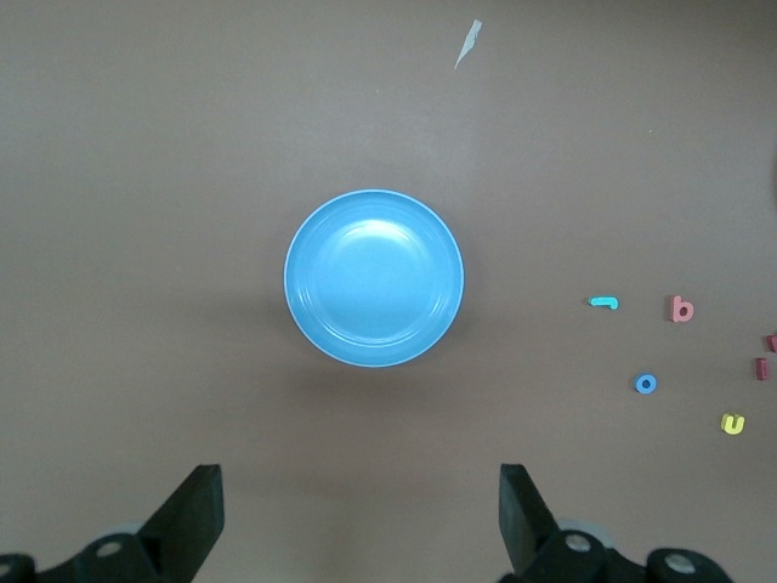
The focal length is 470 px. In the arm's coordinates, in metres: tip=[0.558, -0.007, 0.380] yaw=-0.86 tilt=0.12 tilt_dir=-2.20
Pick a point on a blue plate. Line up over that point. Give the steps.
Blue plate: at (373, 276)
Where the gripper would land: (374, 284)
Offset right in the picture: about -0.001 m
Offset up in the picture: about 0.010 m
Picture right, in the arm's axes = (cos(yaw), sin(yaw)) = (cos(-0.86), sin(-0.86)) = (0.652, -0.758)
Picture up, in the arm's axes = (-sin(yaw), cos(yaw)) = (0.758, 0.652)
Move = offset right * picture right + offset up * picture up = -0.001 * (0.652, -0.758) + 0.010 * (0.758, 0.652) = (0.007, 0.007) m
Goal = tip + move = (0.558, -0.007) + (0.007, 0.007) = (0.565, 0.000) m
Length of the move = sqrt(0.007^2 + 0.007^2) = 0.010 m
Lined up before the move (within 0.02 m)? 0.010 < 0.02, so yes
